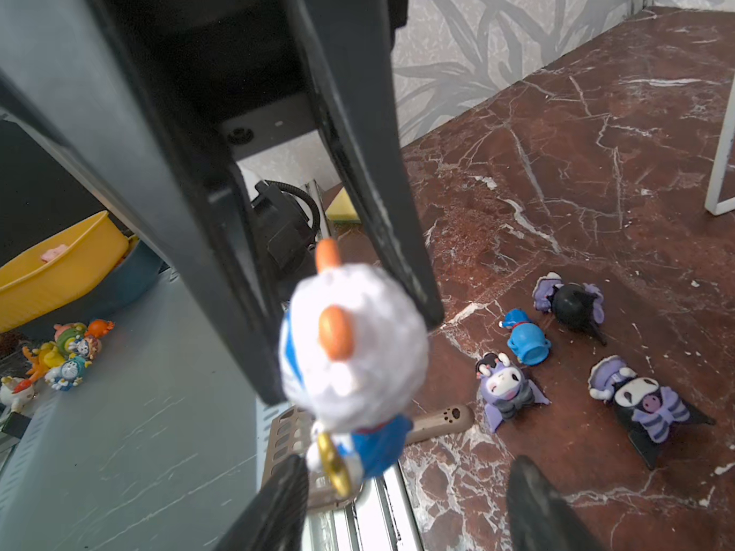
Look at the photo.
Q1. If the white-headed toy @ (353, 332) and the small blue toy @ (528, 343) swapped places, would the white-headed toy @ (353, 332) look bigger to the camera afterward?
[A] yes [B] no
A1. B

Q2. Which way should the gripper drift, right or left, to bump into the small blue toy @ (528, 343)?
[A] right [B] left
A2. A

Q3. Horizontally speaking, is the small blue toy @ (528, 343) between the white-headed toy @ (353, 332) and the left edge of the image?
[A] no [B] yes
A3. A

